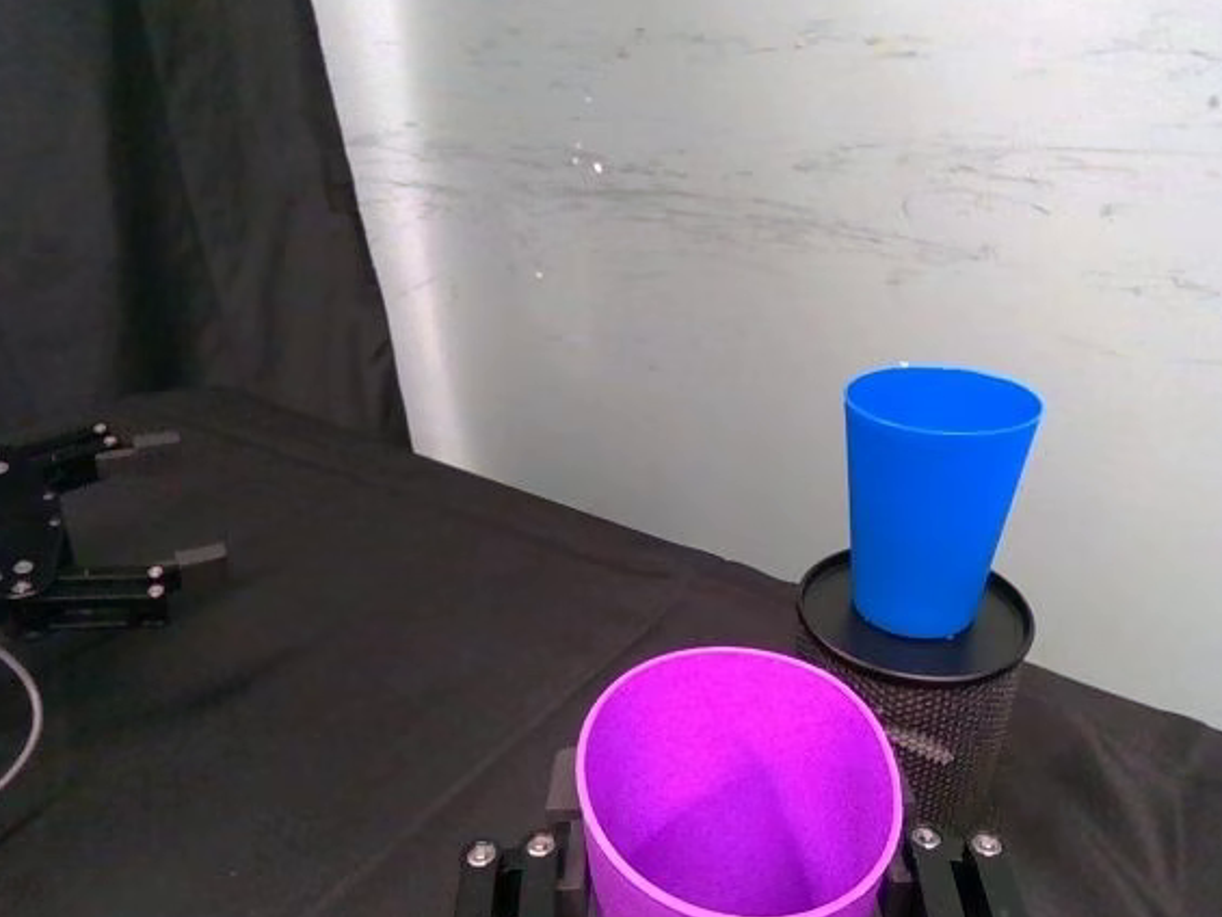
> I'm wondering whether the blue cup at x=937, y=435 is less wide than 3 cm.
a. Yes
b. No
b
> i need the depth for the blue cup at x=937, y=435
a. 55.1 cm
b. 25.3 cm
b
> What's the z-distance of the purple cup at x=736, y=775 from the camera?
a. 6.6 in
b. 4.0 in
a
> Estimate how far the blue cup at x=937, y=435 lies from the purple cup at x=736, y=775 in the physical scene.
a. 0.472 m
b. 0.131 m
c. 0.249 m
b
